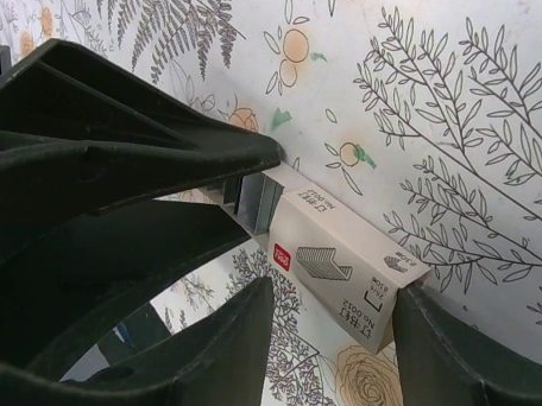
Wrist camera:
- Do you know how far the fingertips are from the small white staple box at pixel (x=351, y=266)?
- The fingertips are 11 millimeters from the small white staple box.
